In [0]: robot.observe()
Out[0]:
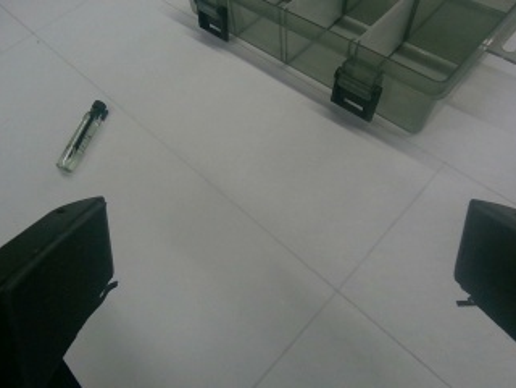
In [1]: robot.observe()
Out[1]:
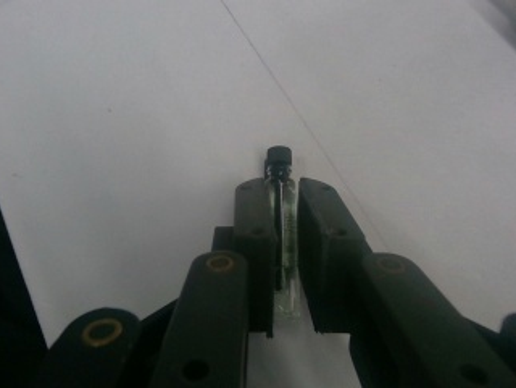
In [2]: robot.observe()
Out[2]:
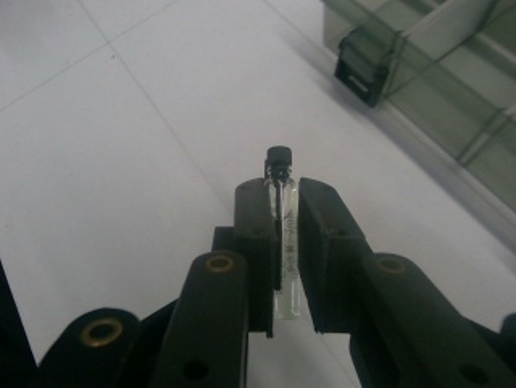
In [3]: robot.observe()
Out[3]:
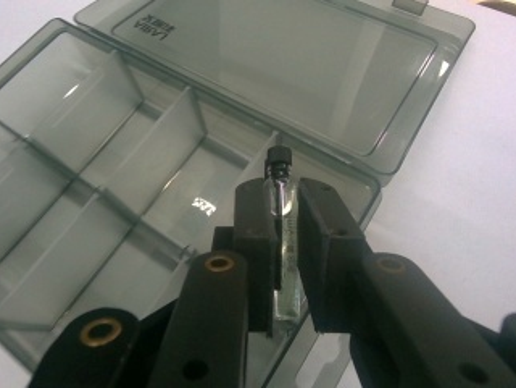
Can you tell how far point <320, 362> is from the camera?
6.0 inches
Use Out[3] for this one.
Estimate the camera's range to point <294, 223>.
3.8 inches
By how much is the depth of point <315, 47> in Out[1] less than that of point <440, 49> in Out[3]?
3.2 inches
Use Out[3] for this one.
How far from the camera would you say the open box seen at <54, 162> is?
6.8 inches
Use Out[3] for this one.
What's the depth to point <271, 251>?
3.0 inches
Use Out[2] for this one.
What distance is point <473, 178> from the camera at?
6.1 inches
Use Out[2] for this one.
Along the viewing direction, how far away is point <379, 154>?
6.6 inches
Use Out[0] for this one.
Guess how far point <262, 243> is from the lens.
7.0 inches
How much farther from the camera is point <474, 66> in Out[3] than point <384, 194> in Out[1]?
3.7 inches
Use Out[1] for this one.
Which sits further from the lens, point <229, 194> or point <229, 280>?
point <229, 194>
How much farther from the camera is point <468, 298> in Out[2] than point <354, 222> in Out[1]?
2.4 inches
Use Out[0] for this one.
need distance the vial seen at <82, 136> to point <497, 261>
8.5 inches
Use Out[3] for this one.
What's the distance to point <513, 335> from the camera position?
2.2 inches
